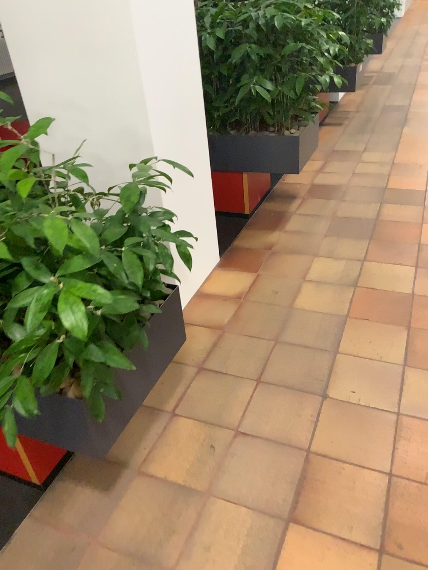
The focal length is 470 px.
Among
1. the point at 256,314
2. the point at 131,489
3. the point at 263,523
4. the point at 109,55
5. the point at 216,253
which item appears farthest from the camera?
the point at 216,253

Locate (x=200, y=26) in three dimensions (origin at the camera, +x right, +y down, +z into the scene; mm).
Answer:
(-68, -1387, 2596)

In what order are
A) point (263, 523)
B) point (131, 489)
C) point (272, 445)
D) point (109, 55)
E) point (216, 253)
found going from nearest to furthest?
point (263, 523), point (131, 489), point (272, 445), point (109, 55), point (216, 253)

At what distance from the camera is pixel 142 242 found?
3.86 feet

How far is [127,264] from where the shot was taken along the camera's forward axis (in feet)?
3.38

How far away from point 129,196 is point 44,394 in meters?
0.48

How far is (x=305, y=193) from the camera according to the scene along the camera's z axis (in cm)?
329

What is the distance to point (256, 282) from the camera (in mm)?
2424

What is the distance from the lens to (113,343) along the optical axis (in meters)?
1.20

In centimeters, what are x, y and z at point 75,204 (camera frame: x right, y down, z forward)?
(-31, -17, 106)

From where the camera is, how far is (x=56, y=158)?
180 cm

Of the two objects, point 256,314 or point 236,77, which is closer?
point 256,314

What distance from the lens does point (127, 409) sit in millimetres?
1337

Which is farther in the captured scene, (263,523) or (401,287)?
(401,287)

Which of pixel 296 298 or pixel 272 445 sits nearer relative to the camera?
pixel 272 445

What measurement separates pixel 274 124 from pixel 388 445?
1.87m

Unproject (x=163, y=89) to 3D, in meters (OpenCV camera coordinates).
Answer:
(-0.20, -0.75, 1.86)

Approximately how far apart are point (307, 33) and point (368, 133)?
2.17 meters

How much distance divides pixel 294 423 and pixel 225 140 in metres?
1.82

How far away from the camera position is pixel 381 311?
6.96 ft

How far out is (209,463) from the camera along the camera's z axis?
60.6 inches

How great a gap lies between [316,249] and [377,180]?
3.69 ft

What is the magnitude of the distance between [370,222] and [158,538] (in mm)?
2180
